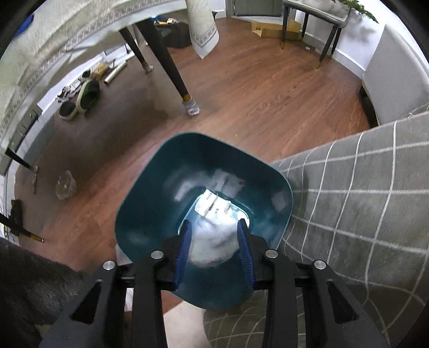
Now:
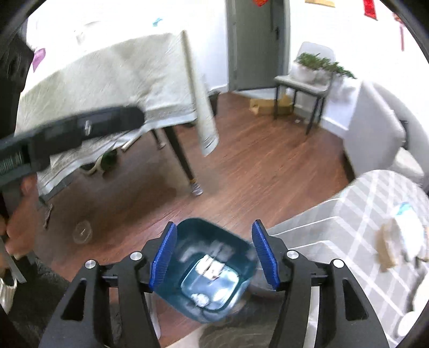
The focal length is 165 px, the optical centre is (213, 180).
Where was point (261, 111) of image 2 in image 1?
[266, 33]
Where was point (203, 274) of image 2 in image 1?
[205, 216]
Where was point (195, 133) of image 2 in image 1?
[189, 53]
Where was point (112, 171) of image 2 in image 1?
[94, 108]
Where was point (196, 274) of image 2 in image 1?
[196, 215]
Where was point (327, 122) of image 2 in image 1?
[342, 56]
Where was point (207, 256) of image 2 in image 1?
[208, 191]
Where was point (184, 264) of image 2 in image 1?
[179, 204]
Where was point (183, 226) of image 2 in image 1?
[169, 148]
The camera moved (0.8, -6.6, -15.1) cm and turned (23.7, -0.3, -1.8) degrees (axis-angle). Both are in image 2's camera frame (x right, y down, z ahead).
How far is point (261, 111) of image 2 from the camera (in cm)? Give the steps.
In image 1: (266, 33)
Lens distortion: too large to triangulate
Depth by eye ≈ 144.0 cm
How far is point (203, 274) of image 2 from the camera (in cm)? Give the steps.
In image 1: (205, 216)
Lens distortion: too large to triangulate
Depth by eye ≈ 54.1 cm
